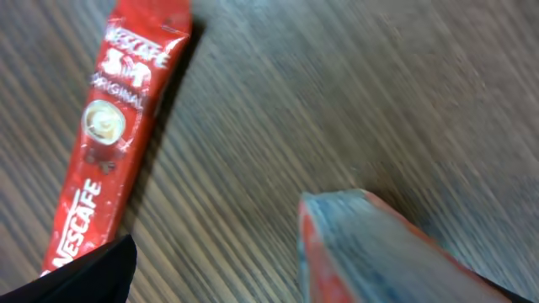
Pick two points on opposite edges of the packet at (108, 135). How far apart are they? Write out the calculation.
True size ≈ 2.8 cm
Opposite edges: (79, 127), (145, 146)
Size in the image = sqrt((145 - 79)^2 + (146 - 127)^2) = 69 px
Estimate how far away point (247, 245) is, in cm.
11.2
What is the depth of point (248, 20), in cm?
9.5
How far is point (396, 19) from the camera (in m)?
0.085
